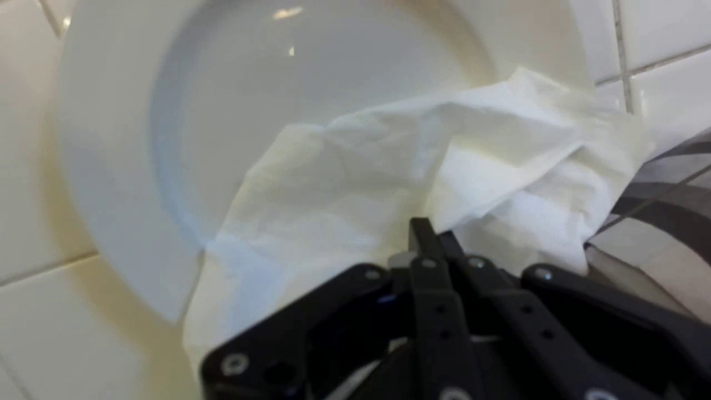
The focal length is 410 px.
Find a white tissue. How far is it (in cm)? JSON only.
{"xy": [504, 159], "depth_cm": 16.7}
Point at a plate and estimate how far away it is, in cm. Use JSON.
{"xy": [191, 74], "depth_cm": 16.7}
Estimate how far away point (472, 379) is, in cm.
7.3
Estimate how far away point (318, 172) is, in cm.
17.4
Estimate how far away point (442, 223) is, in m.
0.16
